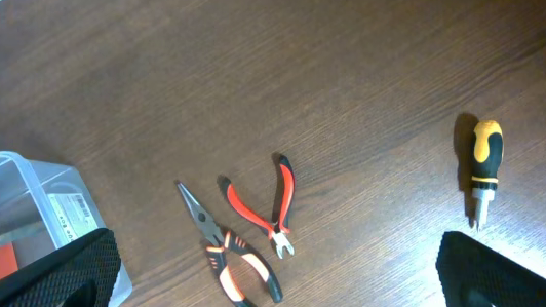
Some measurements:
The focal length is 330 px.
On which side of the container at (49, 180) does the gripper appear in the picture, right or left?
Options: right | left
right
Is the tool center point of the end effector to the right of the sticker at (78, 216)?
Options: No | Yes
Yes
